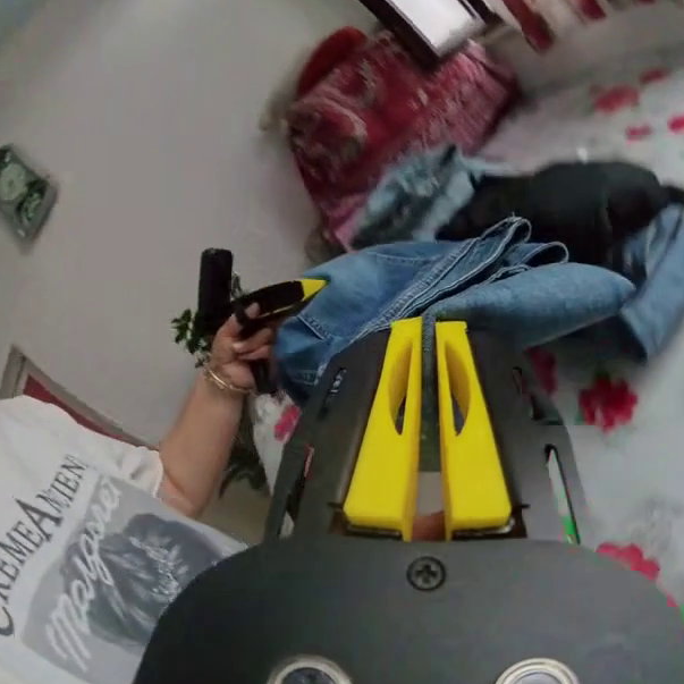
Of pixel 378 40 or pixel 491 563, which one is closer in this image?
pixel 491 563

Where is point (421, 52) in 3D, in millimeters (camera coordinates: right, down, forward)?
(241, -1121, 904)

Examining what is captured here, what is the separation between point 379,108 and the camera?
3.192 feet

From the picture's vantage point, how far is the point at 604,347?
34.7 cm

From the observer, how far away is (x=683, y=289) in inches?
9.41

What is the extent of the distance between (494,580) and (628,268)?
40.9 centimetres

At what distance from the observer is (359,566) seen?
0.048m

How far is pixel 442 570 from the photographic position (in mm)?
45

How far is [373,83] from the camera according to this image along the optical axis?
0.947 meters

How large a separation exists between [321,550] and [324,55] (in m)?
1.457

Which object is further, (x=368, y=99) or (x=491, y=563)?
(x=368, y=99)

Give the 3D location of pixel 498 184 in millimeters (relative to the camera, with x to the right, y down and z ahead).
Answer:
(255, -269, 453)

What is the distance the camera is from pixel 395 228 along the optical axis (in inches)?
25.64

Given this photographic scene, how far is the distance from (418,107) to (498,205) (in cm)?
87.2

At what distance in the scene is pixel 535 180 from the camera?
37.1 centimetres

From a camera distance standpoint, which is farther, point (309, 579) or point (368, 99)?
point (368, 99)

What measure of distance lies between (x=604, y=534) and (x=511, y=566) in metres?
0.365
